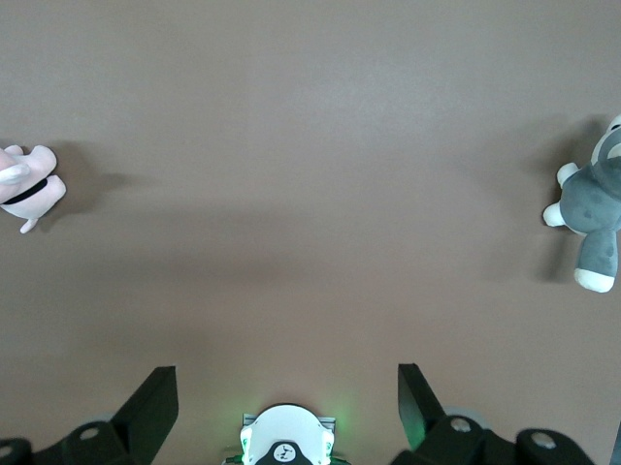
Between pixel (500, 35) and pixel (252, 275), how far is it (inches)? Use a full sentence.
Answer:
The distance separating pixel (252, 275) and pixel (500, 35) is roughly 22.4 inches.
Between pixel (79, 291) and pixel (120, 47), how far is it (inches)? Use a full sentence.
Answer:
The distance separating pixel (120, 47) and pixel (79, 291) is roughly 17.0 inches.
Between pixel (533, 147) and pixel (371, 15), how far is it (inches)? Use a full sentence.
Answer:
The distance separating pixel (371, 15) and pixel (533, 147) is roughly 13.5 inches.
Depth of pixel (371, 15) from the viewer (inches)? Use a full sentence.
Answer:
In this image, the depth of pixel (371, 15) is roughly 22.8 inches.
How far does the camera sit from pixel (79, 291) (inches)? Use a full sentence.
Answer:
Pixel (79, 291) appears at a camera distance of 27.0 inches.
